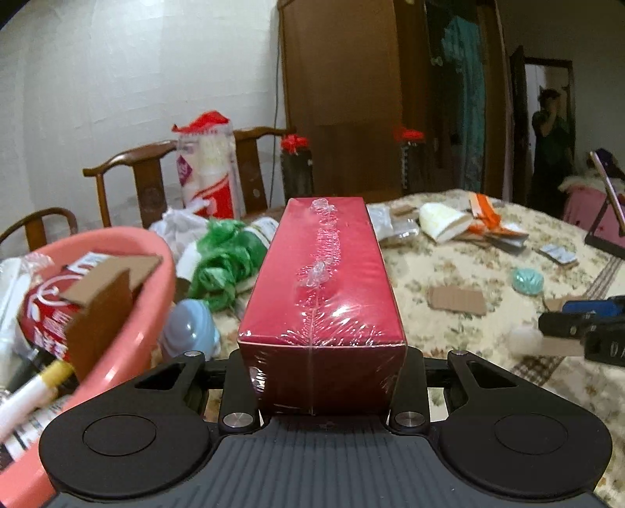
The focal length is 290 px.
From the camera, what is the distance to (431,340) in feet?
0.817

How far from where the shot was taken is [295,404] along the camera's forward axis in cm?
6.7

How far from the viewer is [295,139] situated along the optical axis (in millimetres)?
553

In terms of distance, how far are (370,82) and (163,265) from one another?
1021 millimetres

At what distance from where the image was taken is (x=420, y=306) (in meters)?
0.299

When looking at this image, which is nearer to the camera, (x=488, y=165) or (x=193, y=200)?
(x=193, y=200)

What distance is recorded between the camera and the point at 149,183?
88.6 centimetres

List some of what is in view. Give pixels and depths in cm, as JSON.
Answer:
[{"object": "green bag", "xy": [223, 266], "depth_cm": 32.4}, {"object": "pink basin", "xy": [133, 313], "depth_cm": 13.0}, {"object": "person", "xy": [551, 156], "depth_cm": 170.8}]

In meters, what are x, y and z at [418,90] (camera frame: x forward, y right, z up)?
(0.843, 0.327, 0.599)

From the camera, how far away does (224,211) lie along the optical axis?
53.2 centimetres

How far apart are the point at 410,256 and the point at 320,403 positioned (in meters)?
0.366

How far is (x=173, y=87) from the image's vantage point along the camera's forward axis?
41.79 inches

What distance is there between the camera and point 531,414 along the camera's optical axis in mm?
51

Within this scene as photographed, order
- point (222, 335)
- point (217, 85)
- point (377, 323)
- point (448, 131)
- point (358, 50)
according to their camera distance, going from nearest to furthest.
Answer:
point (377, 323), point (222, 335), point (358, 50), point (448, 131), point (217, 85)

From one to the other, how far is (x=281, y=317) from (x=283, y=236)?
0.129 ft

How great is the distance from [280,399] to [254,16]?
5.876 ft

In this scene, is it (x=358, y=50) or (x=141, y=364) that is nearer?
(x=141, y=364)

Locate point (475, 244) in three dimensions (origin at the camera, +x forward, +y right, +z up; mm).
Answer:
(424, 243, 32)
